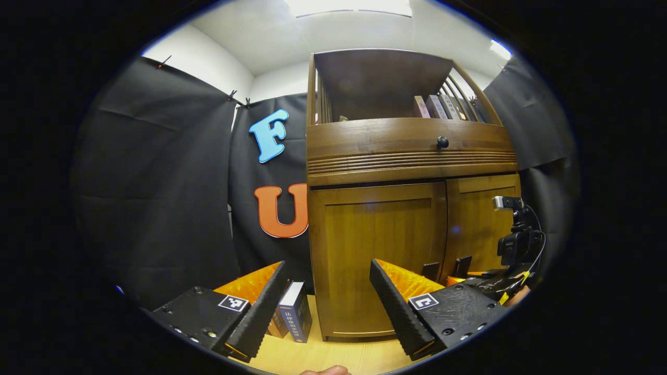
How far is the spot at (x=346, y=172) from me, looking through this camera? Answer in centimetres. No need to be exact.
29 centimetres
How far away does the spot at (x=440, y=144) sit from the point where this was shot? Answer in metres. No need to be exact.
0.26 metres
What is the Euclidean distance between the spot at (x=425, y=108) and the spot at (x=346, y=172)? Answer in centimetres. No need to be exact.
47 centimetres
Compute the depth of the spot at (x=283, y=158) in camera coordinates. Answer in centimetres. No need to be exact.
75 centimetres
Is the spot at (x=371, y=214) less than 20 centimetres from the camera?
no
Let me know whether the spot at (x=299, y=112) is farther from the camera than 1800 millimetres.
no
